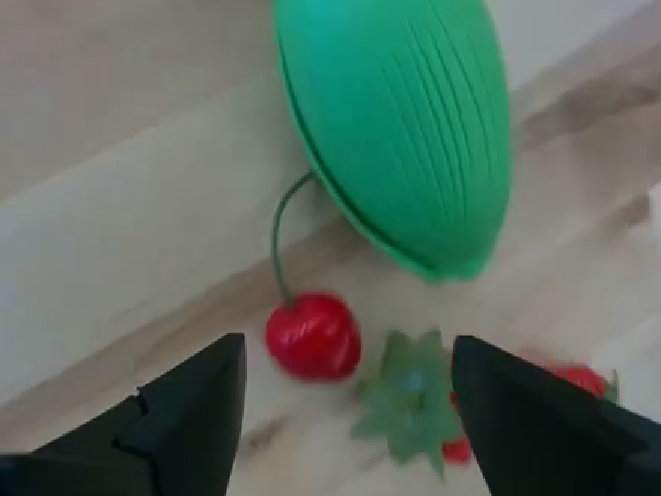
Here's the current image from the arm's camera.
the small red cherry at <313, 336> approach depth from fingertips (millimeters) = 15
